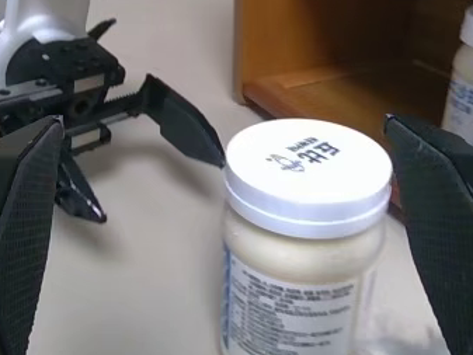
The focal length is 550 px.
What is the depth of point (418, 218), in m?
0.095
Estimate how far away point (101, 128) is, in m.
0.300
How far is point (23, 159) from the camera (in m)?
0.087
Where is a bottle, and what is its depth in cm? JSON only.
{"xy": [306, 180], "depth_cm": 18.4}
